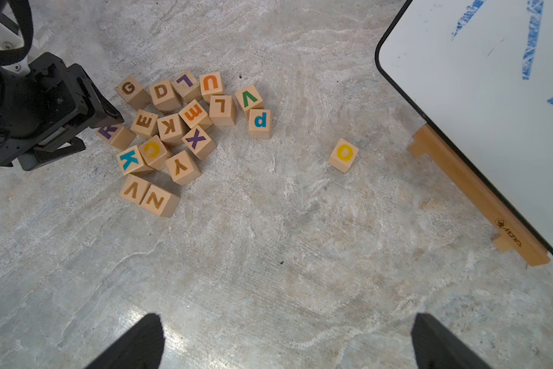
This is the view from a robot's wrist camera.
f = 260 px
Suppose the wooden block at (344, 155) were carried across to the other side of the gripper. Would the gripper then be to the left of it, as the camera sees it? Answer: No.
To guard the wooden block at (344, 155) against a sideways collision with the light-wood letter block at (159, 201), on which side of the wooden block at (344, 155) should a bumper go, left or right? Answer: Left.
